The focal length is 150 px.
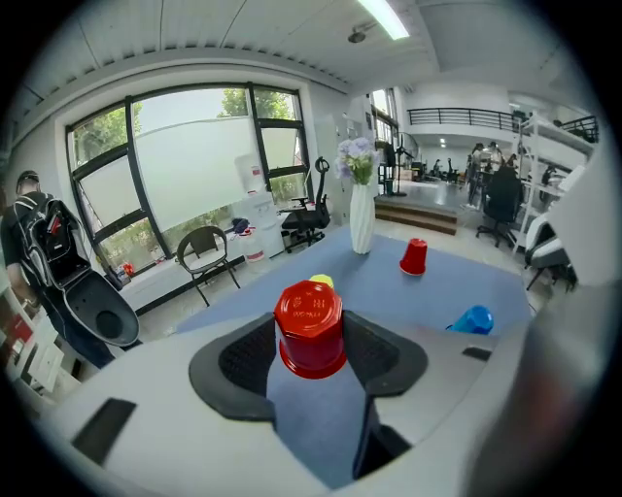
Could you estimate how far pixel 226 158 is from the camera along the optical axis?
5.703 feet

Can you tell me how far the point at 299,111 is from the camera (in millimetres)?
2145

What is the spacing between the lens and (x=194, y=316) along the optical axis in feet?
0.996

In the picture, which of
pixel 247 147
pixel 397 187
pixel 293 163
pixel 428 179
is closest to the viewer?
pixel 247 147

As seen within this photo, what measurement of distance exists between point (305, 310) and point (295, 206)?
2183 mm

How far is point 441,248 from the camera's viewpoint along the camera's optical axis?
160.4 cm

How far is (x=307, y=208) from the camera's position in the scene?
2233 millimetres

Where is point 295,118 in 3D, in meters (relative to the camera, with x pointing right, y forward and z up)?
(-0.240, 2.227, 2.311)

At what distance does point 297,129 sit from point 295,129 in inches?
1.42

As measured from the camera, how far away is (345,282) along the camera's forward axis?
0.361m

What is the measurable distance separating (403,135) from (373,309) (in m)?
4.197

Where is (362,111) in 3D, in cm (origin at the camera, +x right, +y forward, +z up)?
(137.1, 283.2, 336.1)

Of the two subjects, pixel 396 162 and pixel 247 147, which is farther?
pixel 396 162

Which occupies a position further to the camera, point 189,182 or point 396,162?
point 396,162

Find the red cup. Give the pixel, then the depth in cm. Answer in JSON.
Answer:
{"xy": [309, 328], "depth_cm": 8.3}

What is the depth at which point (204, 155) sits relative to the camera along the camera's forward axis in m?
1.530

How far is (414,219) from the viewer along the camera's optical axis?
2229 millimetres

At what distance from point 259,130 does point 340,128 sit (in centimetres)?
129.1
